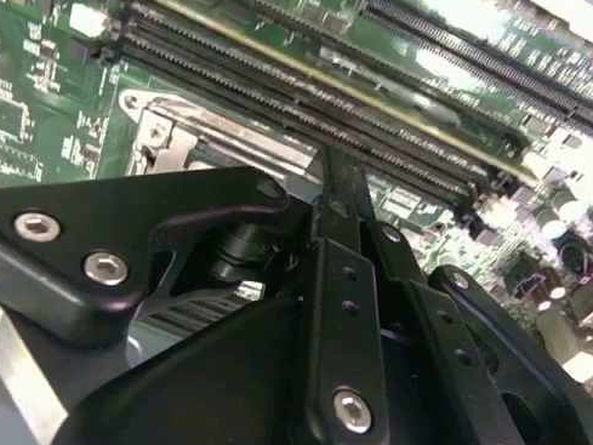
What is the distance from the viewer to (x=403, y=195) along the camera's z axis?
18.6cm

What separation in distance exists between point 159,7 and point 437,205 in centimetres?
12.0

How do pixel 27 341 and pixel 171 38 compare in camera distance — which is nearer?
pixel 27 341

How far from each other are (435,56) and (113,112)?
11.7 cm

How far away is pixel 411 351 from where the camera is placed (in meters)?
0.093

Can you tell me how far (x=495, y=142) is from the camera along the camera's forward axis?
150 mm

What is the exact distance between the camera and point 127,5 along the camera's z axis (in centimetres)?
14.7

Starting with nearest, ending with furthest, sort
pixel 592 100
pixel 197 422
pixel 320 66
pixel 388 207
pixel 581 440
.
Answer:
pixel 197 422 < pixel 581 440 < pixel 320 66 < pixel 592 100 < pixel 388 207

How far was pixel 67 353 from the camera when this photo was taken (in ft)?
0.232

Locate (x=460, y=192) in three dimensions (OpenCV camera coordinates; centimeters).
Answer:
(6.1, -1.1, 17.8)

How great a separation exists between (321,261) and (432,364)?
1.08 inches

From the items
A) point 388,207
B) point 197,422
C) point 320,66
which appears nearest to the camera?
point 197,422

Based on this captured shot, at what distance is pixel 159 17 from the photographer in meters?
0.152

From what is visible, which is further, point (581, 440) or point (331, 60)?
point (331, 60)

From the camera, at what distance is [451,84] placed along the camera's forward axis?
6.21 inches

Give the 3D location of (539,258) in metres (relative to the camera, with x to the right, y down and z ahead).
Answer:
(0.100, 0.015, 0.196)

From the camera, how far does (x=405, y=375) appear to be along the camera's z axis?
0.289ft

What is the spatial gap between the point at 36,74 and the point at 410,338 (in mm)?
160

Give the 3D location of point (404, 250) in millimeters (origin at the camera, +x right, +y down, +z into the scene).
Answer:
(28, 7, 125)

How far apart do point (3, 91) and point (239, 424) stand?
0.560 ft

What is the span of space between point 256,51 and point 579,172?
12.3 centimetres

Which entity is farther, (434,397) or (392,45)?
(392,45)

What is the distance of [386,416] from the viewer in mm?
68
